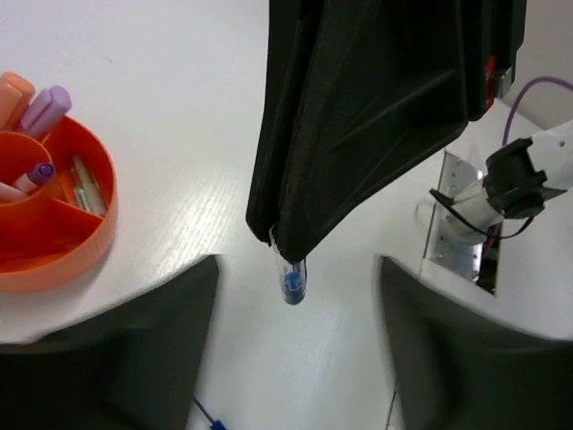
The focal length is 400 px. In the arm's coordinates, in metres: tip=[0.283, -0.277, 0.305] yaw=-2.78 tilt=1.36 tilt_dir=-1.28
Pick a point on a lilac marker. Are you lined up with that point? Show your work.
Lilac marker: pixel (52, 102)
Going straight down, the gripper lands at: (295, 264)
Gap right in the picture ≈ -0.158 m
Gap up in the picture ≈ 0.173 m
Picture right, in the arm's axes = (cos(yaw), sin(yaw)) = (cos(-2.78), sin(-2.78)) = (-0.935, -0.354)
Picture up, in the arm's axes = (-sin(yaw), cos(yaw)) = (0.354, -0.935)
Move = gap right × picture right + gap up × picture up = -0.158 × (-0.935, -0.354) + 0.173 × (0.354, -0.935) = (0.209, -0.106) m
Goal = tip + move = (0.283, -0.277) + (0.209, -0.106) = (0.492, -0.383) m
Distance to move = √(0.209² + (-0.106)²) = 0.234 m
Lined up (within 0.02 m)? 0.234 ≥ 0.02, so no
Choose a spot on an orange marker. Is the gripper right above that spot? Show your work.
Orange marker: pixel (8, 102)
Going straight down, the gripper lands at: (295, 264)
Gap right in the picture ≈ -0.189 m
Gap up in the picture ≈ 0.169 m
Picture right, in the arm's axes = (cos(yaw), sin(yaw)) = (cos(-2.78), sin(-2.78)) = (-0.935, -0.354)
Picture up, in the arm's axes = (-sin(yaw), cos(yaw)) = (0.354, -0.935)
Move = gap right × picture right + gap up × picture up = -0.189 × (-0.935, -0.354) + 0.169 × (0.354, -0.935) = (0.237, -0.091) m
Goal = tip + move = (0.283, -0.277) + (0.237, -0.091) = (0.520, -0.368) m
Distance to move = √(0.237² + (-0.091)²) = 0.254 m
Lined up (within 0.02 m)? 0.254 ≥ 0.02, so no
